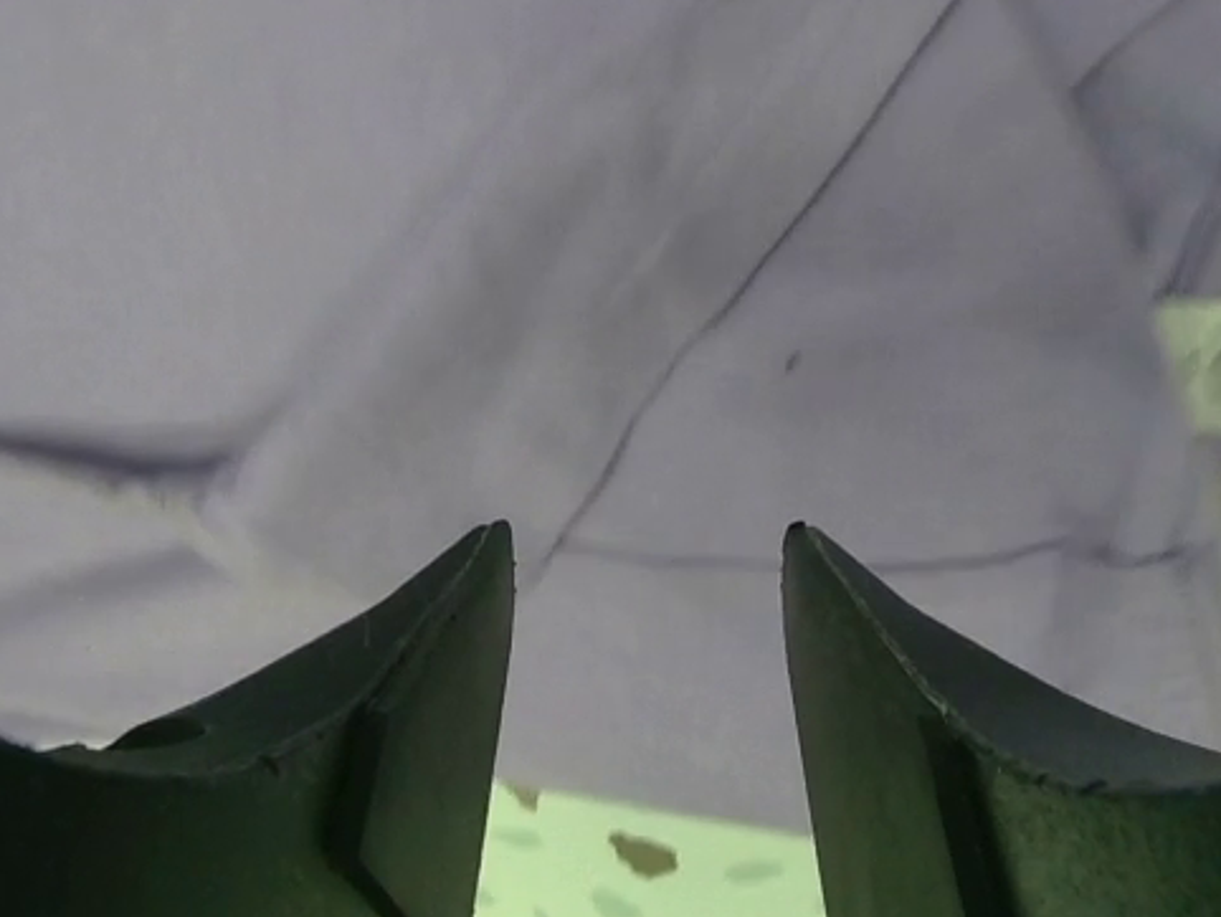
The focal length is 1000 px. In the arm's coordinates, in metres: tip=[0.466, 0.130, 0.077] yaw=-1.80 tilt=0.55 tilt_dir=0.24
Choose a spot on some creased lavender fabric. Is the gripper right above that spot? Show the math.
Creased lavender fabric: pixel (459, 135)
Spot straight below the gripper: (729, 399)
Gap right in the image: about -0.054 m
Gap up in the image: about 0.052 m
Image right, in the arm's axes = (cos(yaw), sin(yaw)) = (cos(-1.80), sin(-1.80)) = (-0.227, -0.974)
Image up, in the arm's axes = (-sin(yaw), cos(yaw)) = (0.974, -0.227)
Move = gap right * image right + gap up * image up = -0.054 * (-0.227, -0.974) + 0.052 * (0.974, -0.227) = (0.063, 0.041) m
Target = tip + move = (0.466, 0.130) + (0.063, 0.041) = (0.529, 0.171) m
Length of the move = sqrt(0.063^2 + 0.041^2) = 0.075 m
Lined up (within 0.02 m)? 0.075 >= 0.02, so no
